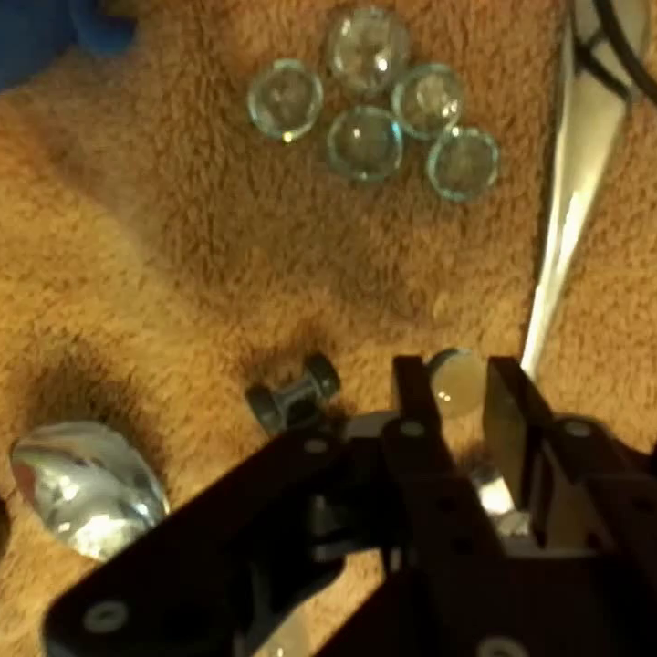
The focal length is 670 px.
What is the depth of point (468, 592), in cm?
7.8
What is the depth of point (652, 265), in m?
0.19
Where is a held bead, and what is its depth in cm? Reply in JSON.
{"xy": [461, 384], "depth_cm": 19.6}
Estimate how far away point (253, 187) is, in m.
0.18
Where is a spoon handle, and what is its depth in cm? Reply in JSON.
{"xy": [576, 173], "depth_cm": 17.7}
